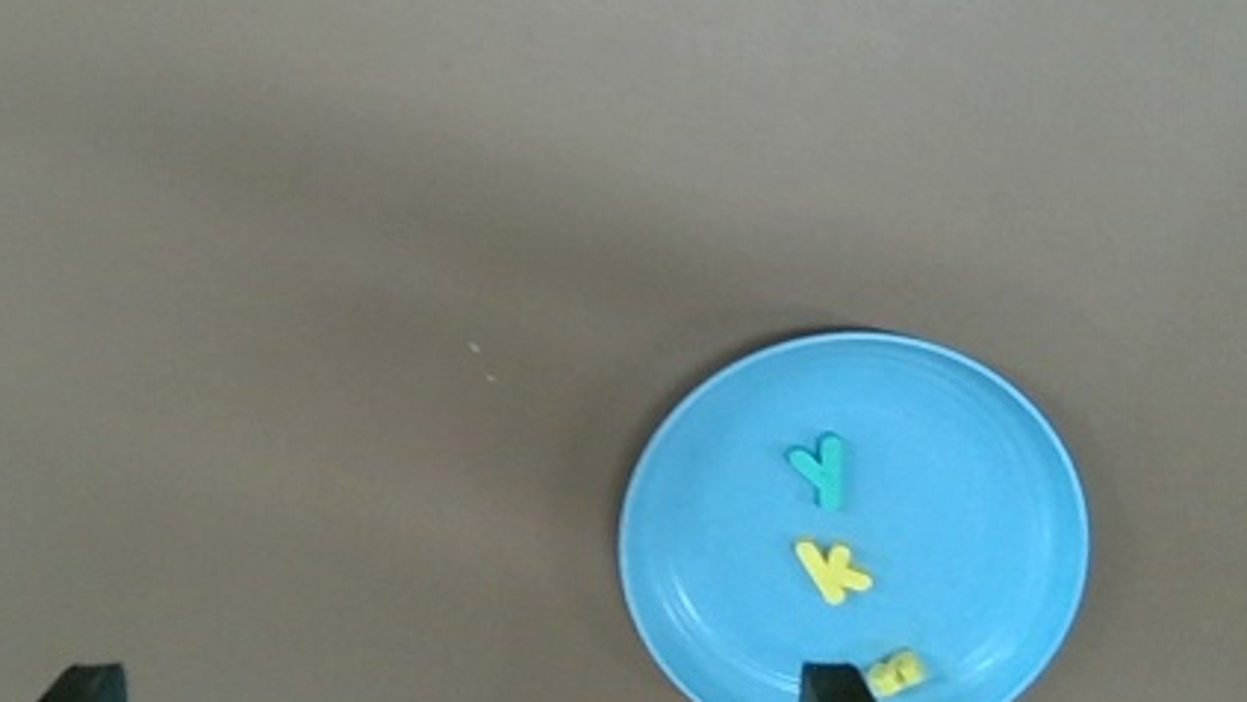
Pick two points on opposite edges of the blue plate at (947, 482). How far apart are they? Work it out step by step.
Actual size ~ 19.6 cm
Opposite edges: (620, 539), (1086, 539)
Apparent size = 1086 - 620 = 466 px
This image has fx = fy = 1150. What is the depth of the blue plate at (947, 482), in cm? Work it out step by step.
Depth = focal length * actual size / apparent size = 1150 * 19.6 / 466 = 48.4 cm
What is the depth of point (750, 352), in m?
0.497
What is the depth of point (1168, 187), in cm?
46.7
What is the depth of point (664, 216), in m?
0.488
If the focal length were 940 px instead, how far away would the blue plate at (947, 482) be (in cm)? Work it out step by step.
Depth = focal length * actual size / apparent size = 940 * 19.6 / 466 = 39.5 cm
